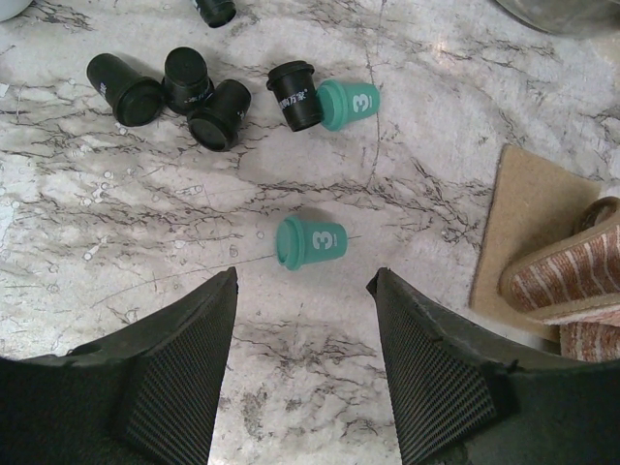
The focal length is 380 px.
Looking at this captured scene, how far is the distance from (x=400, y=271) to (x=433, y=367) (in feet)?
0.707

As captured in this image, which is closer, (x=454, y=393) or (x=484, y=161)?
(x=454, y=393)

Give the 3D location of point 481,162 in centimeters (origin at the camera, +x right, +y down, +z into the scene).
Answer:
(14.6, -6.2, 32.5)

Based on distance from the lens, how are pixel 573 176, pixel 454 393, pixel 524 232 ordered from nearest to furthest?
pixel 454 393, pixel 524 232, pixel 573 176

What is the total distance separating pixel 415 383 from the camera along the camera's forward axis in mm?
95

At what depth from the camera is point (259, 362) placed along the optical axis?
25.8cm

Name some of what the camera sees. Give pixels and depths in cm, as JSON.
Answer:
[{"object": "tan mat", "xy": [528, 232], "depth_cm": 31.4}, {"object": "black tapered coffee capsule", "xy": [295, 95], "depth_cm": 26.4}, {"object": "brown striped slipper", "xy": [572, 281], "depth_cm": 28.1}]

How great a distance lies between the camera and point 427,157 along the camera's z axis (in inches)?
12.33

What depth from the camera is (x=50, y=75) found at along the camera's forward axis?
25.5 cm

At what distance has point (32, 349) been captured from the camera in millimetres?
228

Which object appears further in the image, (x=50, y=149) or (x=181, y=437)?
(x=50, y=149)

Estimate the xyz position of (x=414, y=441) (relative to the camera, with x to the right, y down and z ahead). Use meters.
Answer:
(0.026, 0.052, 0.095)

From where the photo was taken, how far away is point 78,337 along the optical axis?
0.771 feet

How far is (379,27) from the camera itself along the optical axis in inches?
12.67

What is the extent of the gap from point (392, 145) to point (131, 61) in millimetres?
205

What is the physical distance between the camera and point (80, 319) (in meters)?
0.237

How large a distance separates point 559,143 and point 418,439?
353 millimetres

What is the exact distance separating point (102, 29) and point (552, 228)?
38.3 cm
